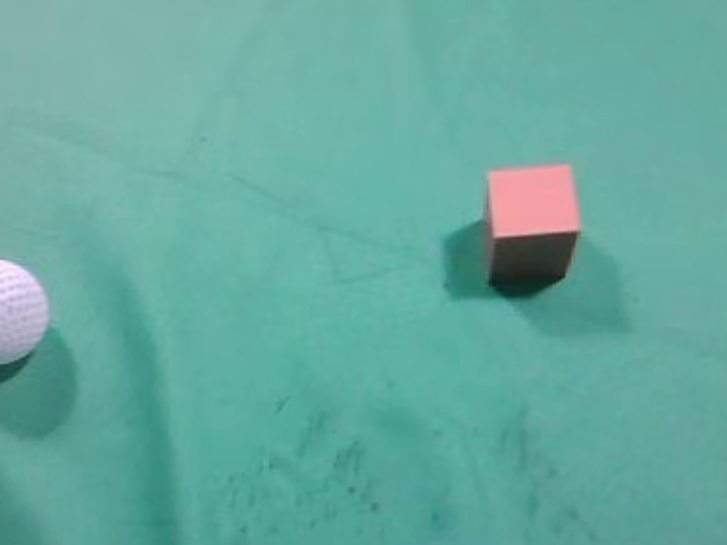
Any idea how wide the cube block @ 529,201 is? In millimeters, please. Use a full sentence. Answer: Side to side, the width of the cube block @ 529,201 is about 34 mm.
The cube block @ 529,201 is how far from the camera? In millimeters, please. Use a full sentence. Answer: In camera coordinates, the cube block @ 529,201 has a depth of 355 mm.
